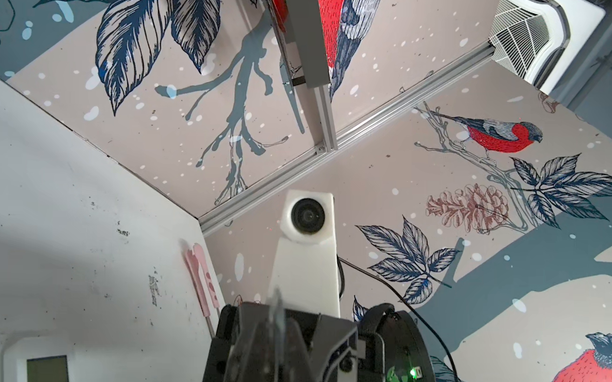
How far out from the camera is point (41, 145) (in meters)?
0.359

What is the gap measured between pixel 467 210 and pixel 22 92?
2.866ft

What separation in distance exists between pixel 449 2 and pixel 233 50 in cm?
52.3

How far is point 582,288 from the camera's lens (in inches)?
27.15

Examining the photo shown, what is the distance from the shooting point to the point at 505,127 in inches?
32.73

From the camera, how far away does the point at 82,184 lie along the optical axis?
40.8cm

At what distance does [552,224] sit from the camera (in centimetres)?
73.5

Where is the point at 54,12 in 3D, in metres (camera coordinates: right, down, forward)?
(-0.323, -0.213, 0.350)

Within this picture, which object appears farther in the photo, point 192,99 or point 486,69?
point 486,69

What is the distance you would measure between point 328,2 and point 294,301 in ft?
1.715

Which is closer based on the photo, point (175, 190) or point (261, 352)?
point (261, 352)

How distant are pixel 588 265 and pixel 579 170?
19.6cm

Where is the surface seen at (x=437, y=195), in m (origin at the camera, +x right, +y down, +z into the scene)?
(0.314, 0.005, 0.803)

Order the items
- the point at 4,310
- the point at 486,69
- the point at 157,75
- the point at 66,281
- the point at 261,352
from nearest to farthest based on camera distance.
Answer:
the point at 261,352 < the point at 4,310 < the point at 66,281 < the point at 157,75 < the point at 486,69

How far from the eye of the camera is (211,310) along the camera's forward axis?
62.0 cm

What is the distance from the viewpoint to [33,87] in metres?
0.396

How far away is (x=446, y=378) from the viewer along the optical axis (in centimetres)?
67.7

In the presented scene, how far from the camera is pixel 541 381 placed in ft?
2.149

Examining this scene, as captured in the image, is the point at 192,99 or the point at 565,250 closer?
the point at 192,99

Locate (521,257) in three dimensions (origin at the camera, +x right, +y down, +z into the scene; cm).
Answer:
(44.4, 12.5, 72.5)

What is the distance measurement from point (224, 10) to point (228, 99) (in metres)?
0.174

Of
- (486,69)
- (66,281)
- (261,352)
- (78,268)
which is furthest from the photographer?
(486,69)

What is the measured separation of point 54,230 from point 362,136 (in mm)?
751
